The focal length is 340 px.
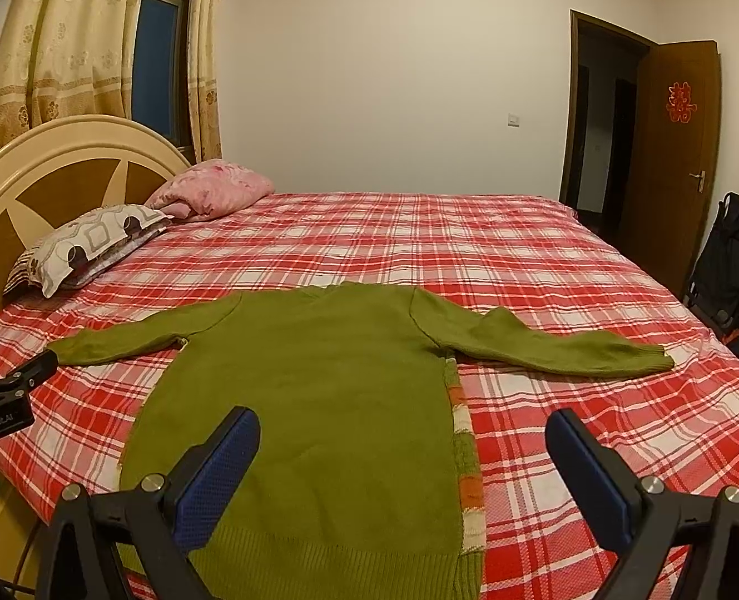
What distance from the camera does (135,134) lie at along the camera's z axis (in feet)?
3.68

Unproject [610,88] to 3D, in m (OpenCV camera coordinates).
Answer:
(2.841, -2.641, 2.763)

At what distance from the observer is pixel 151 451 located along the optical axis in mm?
295

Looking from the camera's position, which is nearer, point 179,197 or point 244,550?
point 244,550

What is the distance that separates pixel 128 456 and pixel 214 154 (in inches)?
73.95

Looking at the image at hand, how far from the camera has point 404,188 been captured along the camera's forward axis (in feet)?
7.26

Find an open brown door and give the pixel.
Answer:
[677, 160]

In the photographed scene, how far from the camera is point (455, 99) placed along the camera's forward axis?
76.66 inches

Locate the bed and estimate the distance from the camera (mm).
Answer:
[594, 400], 339 mm

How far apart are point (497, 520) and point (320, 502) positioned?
15.7 cm

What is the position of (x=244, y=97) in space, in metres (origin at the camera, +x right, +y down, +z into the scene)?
(-0.851, -1.329, 1.862)

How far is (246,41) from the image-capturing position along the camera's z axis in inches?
66.80

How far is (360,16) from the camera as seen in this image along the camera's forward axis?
167.4 cm

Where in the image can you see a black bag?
(733, 261)

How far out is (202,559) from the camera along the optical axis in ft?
0.64

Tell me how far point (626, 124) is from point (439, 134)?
112.61 inches

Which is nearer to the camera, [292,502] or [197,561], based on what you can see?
[197,561]

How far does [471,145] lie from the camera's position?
2.08m

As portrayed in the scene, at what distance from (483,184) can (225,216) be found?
5.674 ft

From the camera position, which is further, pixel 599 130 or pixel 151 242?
pixel 599 130
